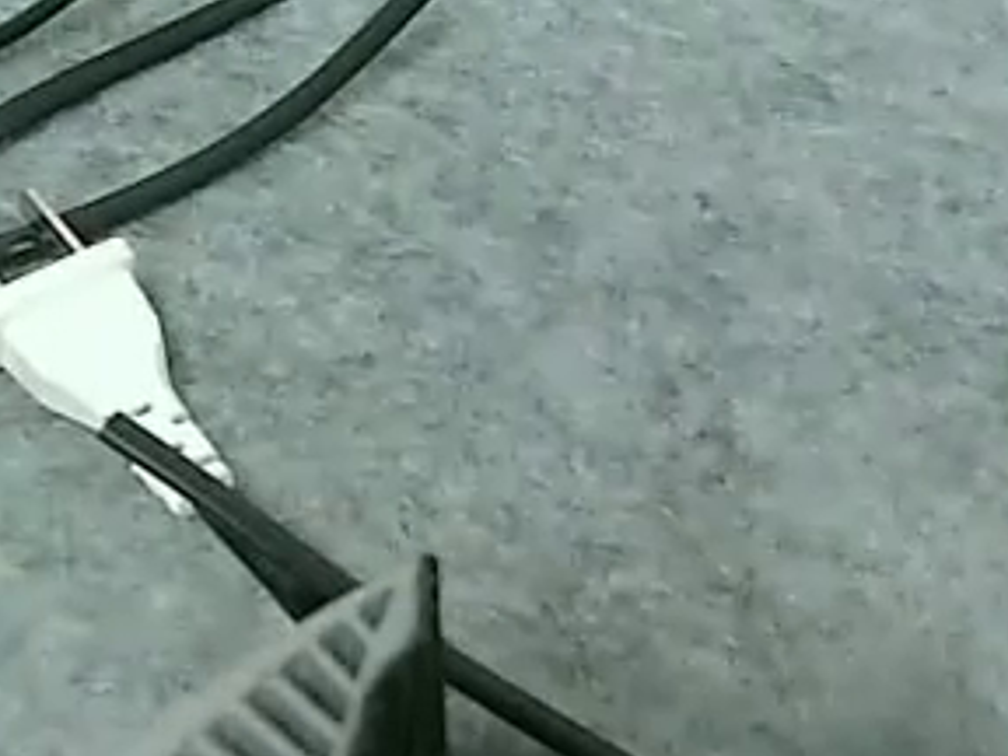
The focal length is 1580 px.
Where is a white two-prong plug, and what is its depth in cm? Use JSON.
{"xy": [71, 327], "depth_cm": 18.7}
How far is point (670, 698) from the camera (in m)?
0.187
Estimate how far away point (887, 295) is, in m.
0.232
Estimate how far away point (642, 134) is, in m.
0.238
